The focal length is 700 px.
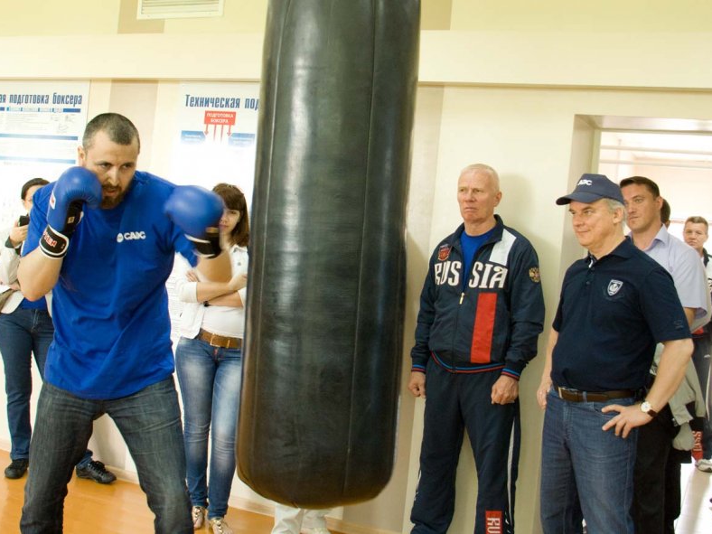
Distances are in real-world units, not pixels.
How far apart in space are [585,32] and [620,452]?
5.66 ft

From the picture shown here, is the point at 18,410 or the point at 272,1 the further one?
the point at 18,410

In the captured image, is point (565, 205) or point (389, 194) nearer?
point (389, 194)

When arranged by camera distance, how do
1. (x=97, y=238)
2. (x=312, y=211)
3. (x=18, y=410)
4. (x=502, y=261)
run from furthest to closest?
(x=18, y=410), (x=502, y=261), (x=97, y=238), (x=312, y=211)

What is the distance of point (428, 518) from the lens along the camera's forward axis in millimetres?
2943

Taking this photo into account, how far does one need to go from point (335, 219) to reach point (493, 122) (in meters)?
1.84

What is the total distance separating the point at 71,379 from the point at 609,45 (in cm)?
237

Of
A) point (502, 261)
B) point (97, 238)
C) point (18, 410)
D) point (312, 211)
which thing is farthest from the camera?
point (18, 410)

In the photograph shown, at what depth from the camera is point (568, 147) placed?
2965 millimetres

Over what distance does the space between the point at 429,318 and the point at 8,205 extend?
2.62 meters

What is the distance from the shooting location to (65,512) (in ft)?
10.4

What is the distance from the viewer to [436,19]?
3.19m

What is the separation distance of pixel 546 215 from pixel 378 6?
1730mm

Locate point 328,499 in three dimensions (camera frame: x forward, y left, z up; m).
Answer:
(1.46, 0.06, -0.48)

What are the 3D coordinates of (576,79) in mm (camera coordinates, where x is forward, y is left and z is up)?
(2896, -912, 776)

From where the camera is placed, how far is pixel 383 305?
1.51m

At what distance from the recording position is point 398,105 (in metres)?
1.52

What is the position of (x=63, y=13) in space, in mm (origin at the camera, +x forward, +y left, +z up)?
(3990, 1663, 1445)

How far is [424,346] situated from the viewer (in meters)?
3.03

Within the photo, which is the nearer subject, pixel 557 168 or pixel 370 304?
pixel 370 304

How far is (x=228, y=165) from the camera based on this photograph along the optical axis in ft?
11.7

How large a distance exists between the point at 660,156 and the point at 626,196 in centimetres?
485

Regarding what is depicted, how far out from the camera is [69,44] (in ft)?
12.5
